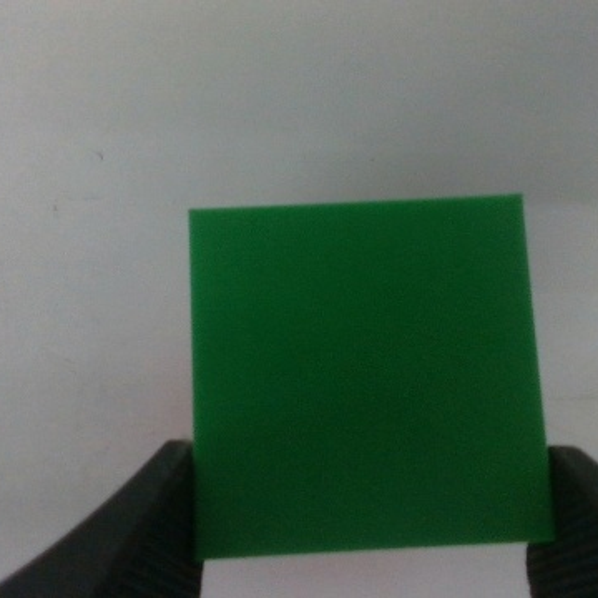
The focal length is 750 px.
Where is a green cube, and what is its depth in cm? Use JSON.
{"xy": [369, 434], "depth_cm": 10.6}
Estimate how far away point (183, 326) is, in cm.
21.5
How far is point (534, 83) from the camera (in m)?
0.232
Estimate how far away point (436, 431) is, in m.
0.106
